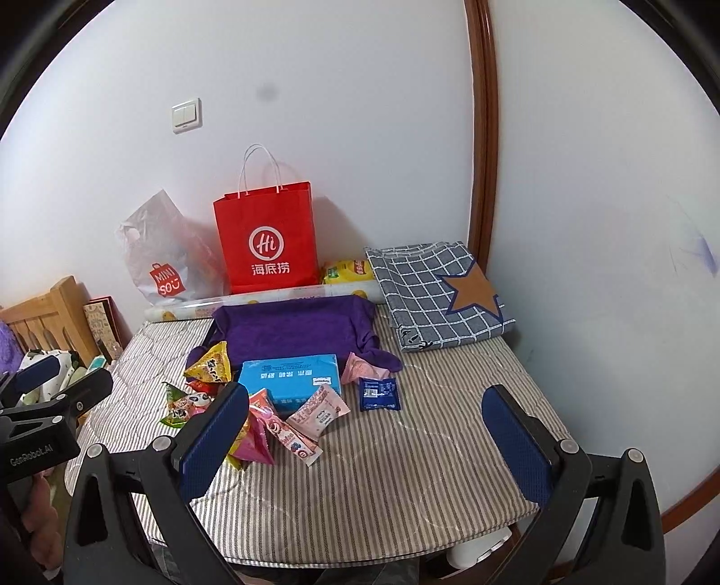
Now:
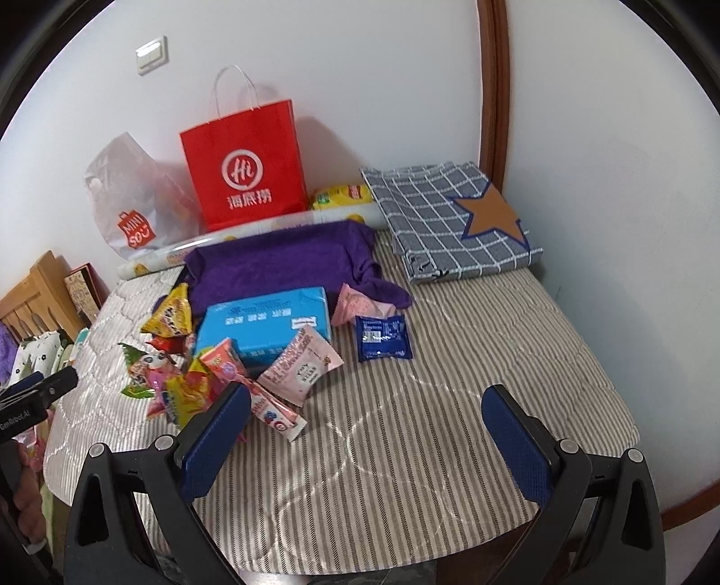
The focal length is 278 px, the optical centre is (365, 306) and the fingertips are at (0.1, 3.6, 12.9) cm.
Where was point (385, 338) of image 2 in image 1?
[380, 394]
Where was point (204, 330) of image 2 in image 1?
[242, 380]
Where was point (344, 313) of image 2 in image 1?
[350, 375]
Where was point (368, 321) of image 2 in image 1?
[368, 381]
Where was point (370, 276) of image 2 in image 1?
[370, 346]
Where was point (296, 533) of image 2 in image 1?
[311, 531]
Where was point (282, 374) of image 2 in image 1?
[305, 417]
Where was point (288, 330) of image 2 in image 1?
[310, 386]
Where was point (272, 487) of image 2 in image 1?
[294, 496]
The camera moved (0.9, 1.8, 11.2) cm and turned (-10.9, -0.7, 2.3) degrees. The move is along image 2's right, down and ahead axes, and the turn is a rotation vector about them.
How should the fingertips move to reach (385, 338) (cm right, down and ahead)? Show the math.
In image 1: (380, 394)
Lens distortion: small
Without the rotation = (380, 394) rotated by (10.9, 0.7, -2.3) degrees = (385, 338)
Shift in x = 385 - 385 = 0 px, too small to triangulate
Estimated depth: about 30.5 cm
Right of the camera = (x - centre x) * depth / focal length = (385 - 365) * 30.5 / 278 = 2.2 cm
Down from the camera = (y - centre y) * depth / focal length = (338 - 306) * 30.5 / 278 = 3.5 cm
From the fingertips = (right, down, depth) - fingertips = (2.2, 3.5, 30.5) - (0.1, 3.6, 12.9) = (2.1, -0.1, 17.6) cm
Between the fingers? no
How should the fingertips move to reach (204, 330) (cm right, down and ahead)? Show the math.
In image 1: (242, 380)
Lens distortion: too large to triangulate
Estimated depth: about 27.8 cm
Right of the camera: about -18.4 cm
Down from the camera: about 2.8 cm
From the fingertips = (right, down, depth) - fingertips = (-18.4, 2.8, 27.8) - (0.1, 3.6, 12.9) = (-18.5, -0.8, 14.9) cm
Between the fingers? no
